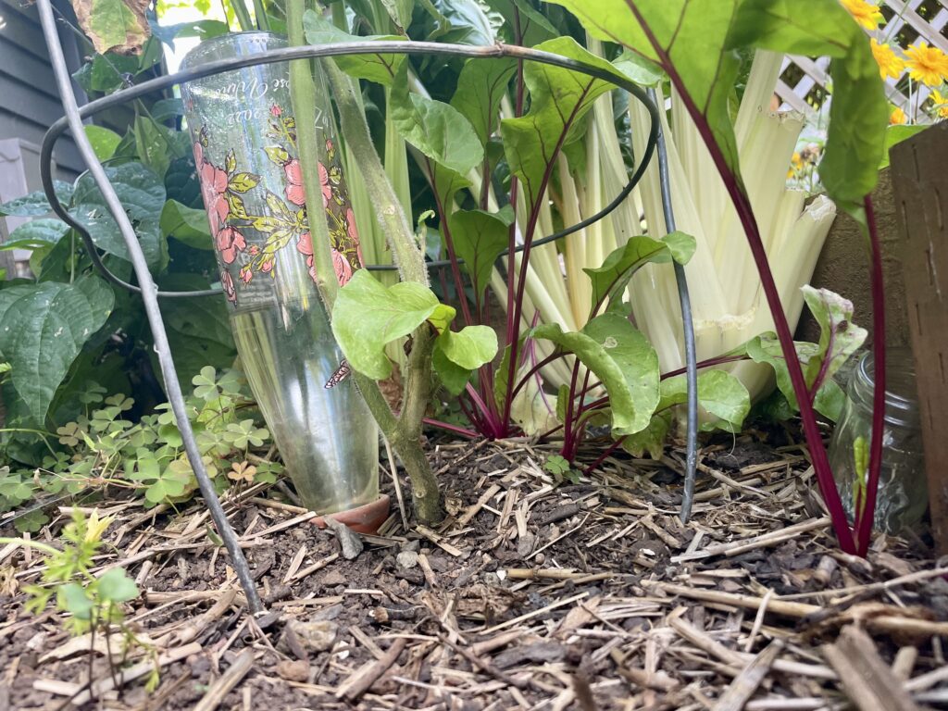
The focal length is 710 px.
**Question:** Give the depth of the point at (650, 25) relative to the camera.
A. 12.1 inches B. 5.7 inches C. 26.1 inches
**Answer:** A

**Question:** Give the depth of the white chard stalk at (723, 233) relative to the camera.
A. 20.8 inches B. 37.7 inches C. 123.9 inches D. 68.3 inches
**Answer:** A

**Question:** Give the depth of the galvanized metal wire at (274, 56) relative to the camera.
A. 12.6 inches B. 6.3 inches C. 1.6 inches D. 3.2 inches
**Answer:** A

